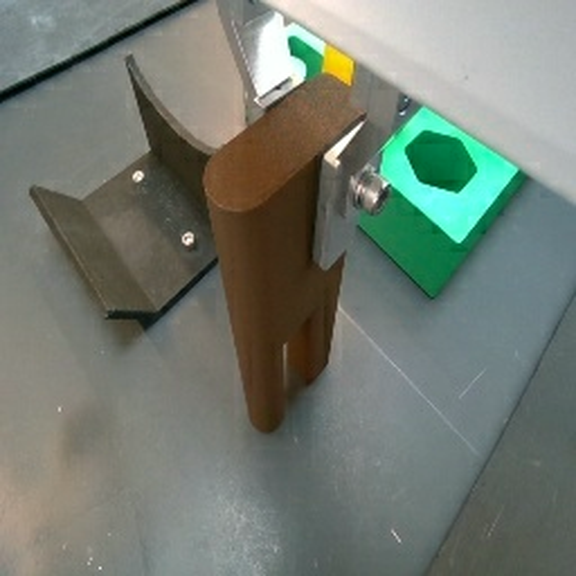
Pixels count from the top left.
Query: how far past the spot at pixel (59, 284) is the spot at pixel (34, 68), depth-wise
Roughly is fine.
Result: About 0.11 m
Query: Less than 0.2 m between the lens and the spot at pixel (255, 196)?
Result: Yes
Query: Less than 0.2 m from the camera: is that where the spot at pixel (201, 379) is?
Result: No
